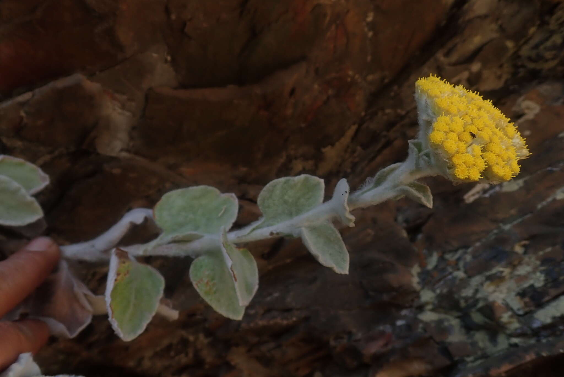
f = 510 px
Which of these is bigger in the real scene: the green leaf with white edge at pixel 131,294 or the white hairy stem at pixel 247,231? Return JSON. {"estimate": "white hairy stem"}
How much distance separates the camera from the green leaf with white edge at pixel 131,294? [mm] Return JSON. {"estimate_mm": 191}
how far away is the white hairy stem at pixel 247,231 from the camera in this shot
[mm] Return JSON. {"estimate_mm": 189}
Before I pick it up, is the green leaf with white edge at pixel 131,294 wider than 9.5 millimeters? Return JSON. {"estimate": true}
gripper aperture needed for the white hairy stem at pixel 247,231? [mm] Return JSON. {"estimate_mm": 5}
